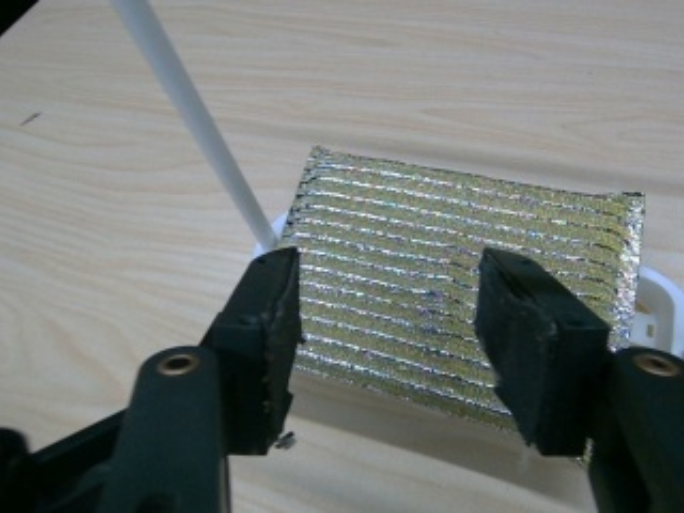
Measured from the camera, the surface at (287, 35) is thirty-two centimetres away.
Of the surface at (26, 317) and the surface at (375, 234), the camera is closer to the surface at (375, 234).
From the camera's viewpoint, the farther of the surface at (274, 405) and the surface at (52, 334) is the surface at (52, 334).
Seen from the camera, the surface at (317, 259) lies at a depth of seventeen centimetres.
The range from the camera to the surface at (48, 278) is twenty-five centimetres.
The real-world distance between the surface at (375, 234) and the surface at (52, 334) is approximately seventeen centimetres.
